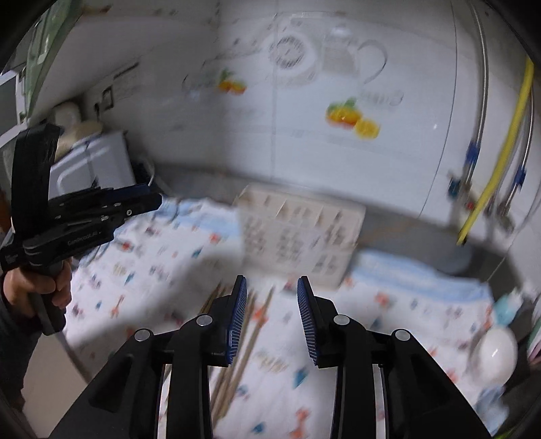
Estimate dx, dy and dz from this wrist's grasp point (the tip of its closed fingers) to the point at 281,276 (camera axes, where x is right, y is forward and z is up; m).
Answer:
(0.021, 0.243, -0.048)

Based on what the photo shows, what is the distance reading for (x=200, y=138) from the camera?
1.472ft

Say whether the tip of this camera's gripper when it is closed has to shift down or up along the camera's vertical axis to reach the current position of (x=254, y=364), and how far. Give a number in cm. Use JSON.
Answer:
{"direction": "down", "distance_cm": 15.6}

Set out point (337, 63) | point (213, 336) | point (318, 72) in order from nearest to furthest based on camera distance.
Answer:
point (213, 336) → point (337, 63) → point (318, 72)

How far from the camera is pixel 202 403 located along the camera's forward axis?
41mm

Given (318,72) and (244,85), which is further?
(244,85)

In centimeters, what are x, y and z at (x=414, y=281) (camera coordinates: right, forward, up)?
(30.7, 35.7, -11.0)

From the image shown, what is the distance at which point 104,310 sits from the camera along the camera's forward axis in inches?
11.37

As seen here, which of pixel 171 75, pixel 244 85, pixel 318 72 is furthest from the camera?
pixel 171 75

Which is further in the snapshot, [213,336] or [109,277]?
[109,277]

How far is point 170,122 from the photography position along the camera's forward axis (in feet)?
1.47

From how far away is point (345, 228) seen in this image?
1.067ft

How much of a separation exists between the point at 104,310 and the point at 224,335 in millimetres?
393

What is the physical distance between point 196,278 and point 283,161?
28.8 cm

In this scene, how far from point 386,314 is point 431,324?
0.349 ft

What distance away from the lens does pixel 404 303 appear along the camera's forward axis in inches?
12.57

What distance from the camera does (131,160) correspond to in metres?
0.54

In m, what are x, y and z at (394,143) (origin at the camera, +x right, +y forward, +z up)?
(0.221, 0.297, 0.154)

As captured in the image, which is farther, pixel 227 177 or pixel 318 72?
pixel 227 177

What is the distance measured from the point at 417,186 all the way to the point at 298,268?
278mm

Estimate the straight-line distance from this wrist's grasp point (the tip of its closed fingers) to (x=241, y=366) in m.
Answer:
0.20

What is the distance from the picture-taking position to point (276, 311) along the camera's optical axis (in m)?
0.32

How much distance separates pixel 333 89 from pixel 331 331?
36.2cm

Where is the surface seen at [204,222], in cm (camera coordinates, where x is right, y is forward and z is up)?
(-16.3, 50.1, 1.8)

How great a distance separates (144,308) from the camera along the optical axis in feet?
1.02

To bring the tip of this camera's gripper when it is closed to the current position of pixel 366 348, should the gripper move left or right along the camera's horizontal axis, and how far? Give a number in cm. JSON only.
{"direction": "right", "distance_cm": 3.4}

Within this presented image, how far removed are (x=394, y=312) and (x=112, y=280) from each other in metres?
0.57
